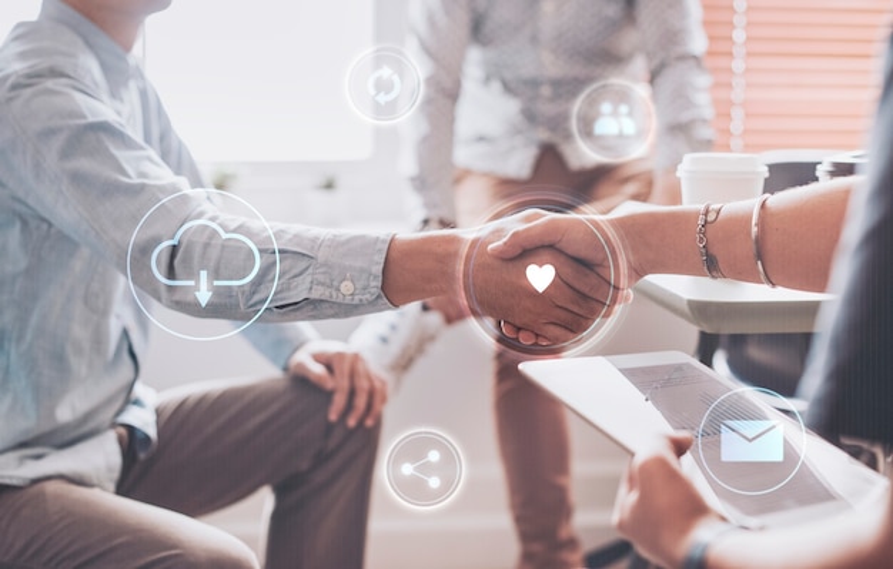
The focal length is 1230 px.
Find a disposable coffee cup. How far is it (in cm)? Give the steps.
Position in the image: (721, 177)
Edge pixels: (679, 180), (768, 174)
Span in the image = √((768 - 679)² + (180 - 174)²) = 89 px
Actual span ≈ 7.6 cm
Depth = focal length × actual span / span in the image = 1230 × 7.6 / 89 = 105.0 cm
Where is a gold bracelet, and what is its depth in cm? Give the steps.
Position in the image: (758, 240)
Edge pixels: (761, 196), (766, 285)
Span in the image = √((766 - 761)² + (285 - 196)²) = 89 px
Actual span ≈ 7.1 cm
Depth = focal length × actual span / span in the image = 1230 × 7.1 / 89 = 98.1 cm
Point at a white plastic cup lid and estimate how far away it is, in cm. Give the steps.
Position in the image: (721, 164)
Edge pixels: (679, 164), (768, 168)
Span in the image = √((768 - 679)² + (168 - 164)²) = 89 px
Actual span ≈ 7.6 cm
Depth = focal length × actual span / span in the image = 1230 × 7.6 / 89 = 105.0 cm
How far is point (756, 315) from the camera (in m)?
0.98
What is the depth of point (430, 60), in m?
1.09
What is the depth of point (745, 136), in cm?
129.0
